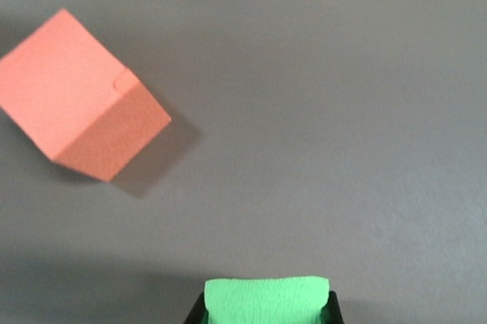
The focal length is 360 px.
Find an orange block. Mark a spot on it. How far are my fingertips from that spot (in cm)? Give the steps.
Where the fingertips would meet: at (268, 308), depth ≈ 16.4 cm
Orange block: at (84, 109), depth ≈ 18.1 cm
Ahead = object depth - fingertip depth = 18.1 - 16.4 = 1.7 cm
Right of the fingertips ≈ -9.6 cm
Down from the fingertips ≈ -9.6 cm
Distance = √(ahead² + right² + down²) = √(1.7² + (-9.6)² + (-9.6)²) = 13.7 cm
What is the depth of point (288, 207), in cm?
23.2
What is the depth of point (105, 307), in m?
0.22
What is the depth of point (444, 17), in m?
0.26
